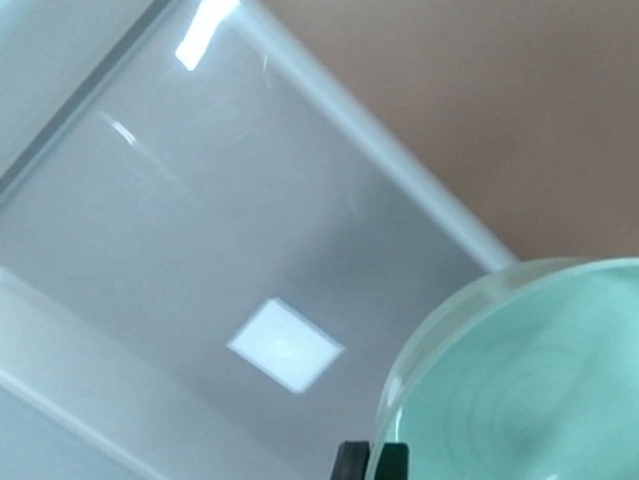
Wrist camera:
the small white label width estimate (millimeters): 46
